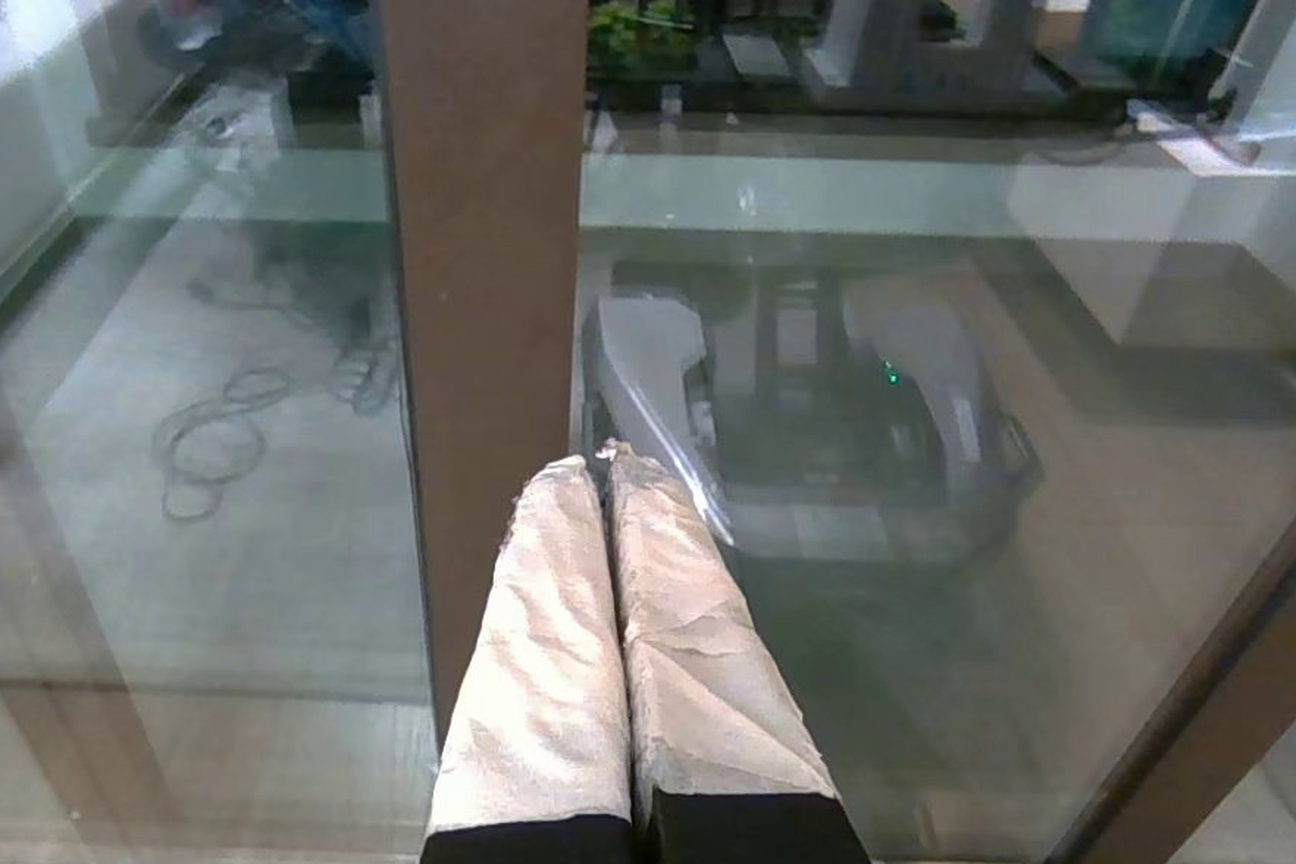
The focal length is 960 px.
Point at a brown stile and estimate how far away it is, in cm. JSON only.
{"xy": [484, 294], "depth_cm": 46.0}
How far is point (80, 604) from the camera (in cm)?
68.9
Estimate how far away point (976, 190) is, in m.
0.461
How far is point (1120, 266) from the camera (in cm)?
48.8
